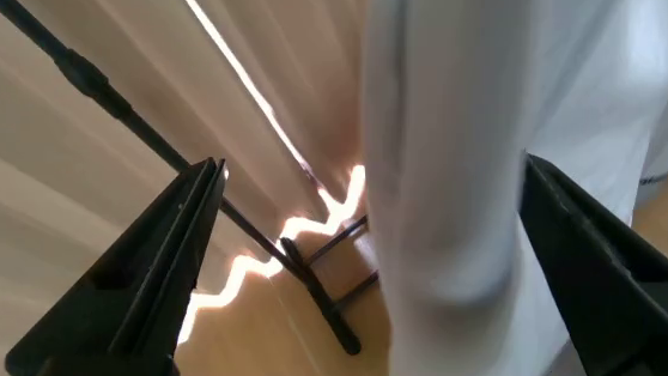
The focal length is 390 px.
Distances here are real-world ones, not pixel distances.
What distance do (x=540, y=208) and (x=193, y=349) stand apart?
49.22 inches

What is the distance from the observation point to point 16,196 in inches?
28.46

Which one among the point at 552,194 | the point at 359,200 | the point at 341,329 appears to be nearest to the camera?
the point at 552,194

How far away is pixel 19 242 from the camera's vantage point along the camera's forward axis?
794 mm

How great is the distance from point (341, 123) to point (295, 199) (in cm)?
26.1

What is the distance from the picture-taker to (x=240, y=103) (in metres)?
0.82

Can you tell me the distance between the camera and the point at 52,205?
0.75 m

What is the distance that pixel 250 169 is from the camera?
1.00m

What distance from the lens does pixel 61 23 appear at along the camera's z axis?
58.4 centimetres

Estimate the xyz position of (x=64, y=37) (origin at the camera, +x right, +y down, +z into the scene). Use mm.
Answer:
(-410, -228, 593)

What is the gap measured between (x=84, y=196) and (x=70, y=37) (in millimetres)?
309

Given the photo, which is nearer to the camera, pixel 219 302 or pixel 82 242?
pixel 82 242

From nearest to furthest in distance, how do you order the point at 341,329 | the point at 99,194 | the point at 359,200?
the point at 99,194 < the point at 341,329 < the point at 359,200

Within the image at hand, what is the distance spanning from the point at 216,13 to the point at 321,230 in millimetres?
734

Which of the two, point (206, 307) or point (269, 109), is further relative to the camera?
point (206, 307)

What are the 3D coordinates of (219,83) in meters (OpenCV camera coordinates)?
(-0.223, -0.205, 0.767)

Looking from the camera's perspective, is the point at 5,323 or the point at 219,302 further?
the point at 219,302

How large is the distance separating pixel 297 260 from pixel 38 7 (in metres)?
0.85

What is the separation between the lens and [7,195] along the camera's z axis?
718mm

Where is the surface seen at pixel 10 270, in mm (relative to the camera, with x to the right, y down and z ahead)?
(-660, 168, 801)

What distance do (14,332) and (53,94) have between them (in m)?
0.62

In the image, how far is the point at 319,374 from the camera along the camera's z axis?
103.4 cm

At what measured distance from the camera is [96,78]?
466 millimetres
